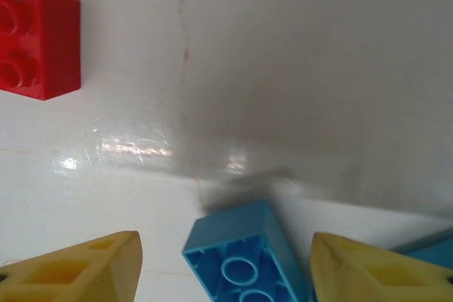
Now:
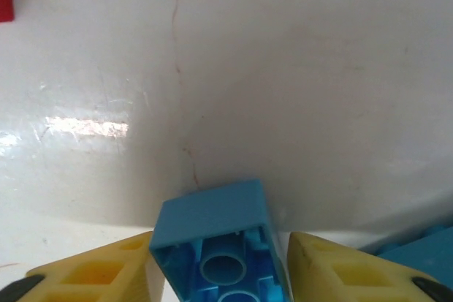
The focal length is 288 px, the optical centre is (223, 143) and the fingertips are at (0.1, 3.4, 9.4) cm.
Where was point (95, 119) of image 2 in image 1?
[130, 152]
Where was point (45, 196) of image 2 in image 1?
[94, 207]
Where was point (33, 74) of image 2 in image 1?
[89, 122]
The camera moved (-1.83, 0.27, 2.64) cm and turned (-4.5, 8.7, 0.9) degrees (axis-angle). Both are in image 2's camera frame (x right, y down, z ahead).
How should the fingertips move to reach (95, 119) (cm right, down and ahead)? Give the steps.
In image 1: (130, 152)
Lens distortion: small
Corrected for the turn = (130, 152) rotated by (4.5, -8.7, -0.9) degrees = (79, 131)
Shift in x = 79 − 95 = -16 px
Pixels from centre = 79 − 223 = -144 px
Depth = (focal length × move right − pixels from centre × move ahead) ÷ shift = (288 × (-1.83) − (-144) × 2.64) ÷ (-16) = (-527.04 − (-380.16)) ÷ (-16) = -146.88 ÷ (-16) = 9.2 cm
Right of the camera = (x − centre x) × depth ÷ focal length = (95 − 223) × 9.2 ÷ 288 = -4.1 cm
Down from the camera = (y − centre y) × depth ÷ focal length = (119 − 143) × 9.2 ÷ 288 = -0.8 cm
From the fingertips = (right, down, depth) − fingertips = (-4.1, -0.8, 9.2) − (0.1, 3.4, 9.4) = (-4.2, -4.2, -0.2) cm
Would the fingertips close on that exact spot? no
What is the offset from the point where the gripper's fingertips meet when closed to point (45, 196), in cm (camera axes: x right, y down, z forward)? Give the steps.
In image 1: (94, 207)
Lens distortion: small
Corrected for the turn = (94, 207) rotated by (4.5, -8.7, -0.9) degrees = (41, 190)
Shift in y = 190 − 196 = -6 px, too small to triangulate
Estimated depth ≈ 9.7 cm
Right of the camera = (x − centre x) × depth ÷ focal length = (45 − 223) × 9.7 ÷ 288 = -6.0 cm
Down from the camera = (y − centre y) × depth ÷ focal length = (196 − 143) × 9.7 ÷ 288 = 1.8 cm
From the fingertips = (right, down, depth) − fingertips = (-6.0, 1.8, 9.7) − (0.1, 3.4, 9.4) = (-6.1, -1.6, 0.3) cm
Would the fingertips close on that exact spot? no
